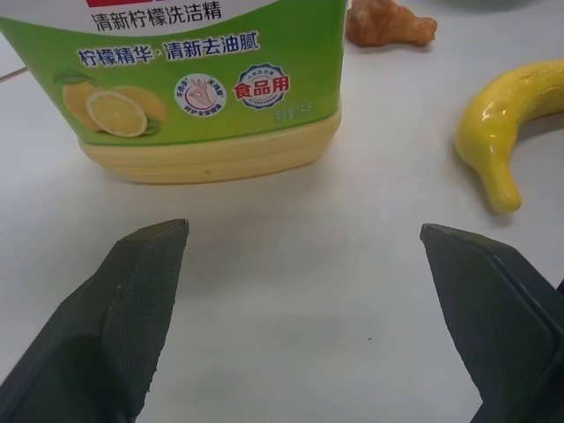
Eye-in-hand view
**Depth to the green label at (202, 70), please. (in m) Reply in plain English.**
Looks like 0.138 m.

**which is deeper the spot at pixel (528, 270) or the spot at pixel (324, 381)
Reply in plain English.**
Probably the spot at pixel (324, 381).

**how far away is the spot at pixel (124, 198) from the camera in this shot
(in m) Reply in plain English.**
Roughly 0.205 m from the viewpoint.

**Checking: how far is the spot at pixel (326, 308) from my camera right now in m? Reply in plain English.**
Somewhere near 0.157 m.

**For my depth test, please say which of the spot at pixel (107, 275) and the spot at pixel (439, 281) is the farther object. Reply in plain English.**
That would be the spot at pixel (439, 281).

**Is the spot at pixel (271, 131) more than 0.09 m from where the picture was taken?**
yep

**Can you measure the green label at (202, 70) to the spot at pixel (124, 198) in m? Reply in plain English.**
I'd say 0.103 m.

